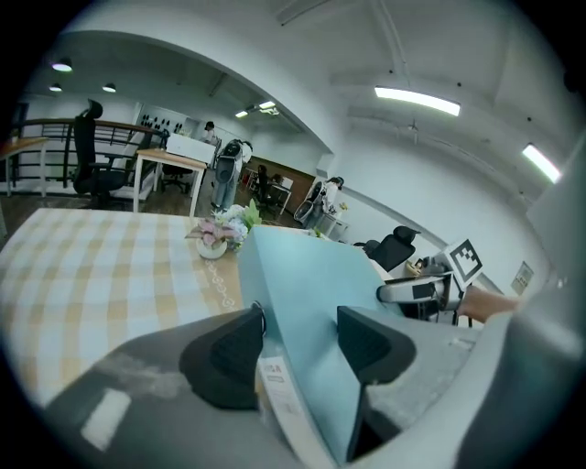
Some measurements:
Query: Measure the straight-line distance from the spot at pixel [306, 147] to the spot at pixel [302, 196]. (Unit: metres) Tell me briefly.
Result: Estimated: 1.61 m.
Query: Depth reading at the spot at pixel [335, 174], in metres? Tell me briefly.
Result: About 3.21 m from the camera.
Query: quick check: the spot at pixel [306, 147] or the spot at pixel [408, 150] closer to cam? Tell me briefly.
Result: Going with the spot at pixel [408, 150].
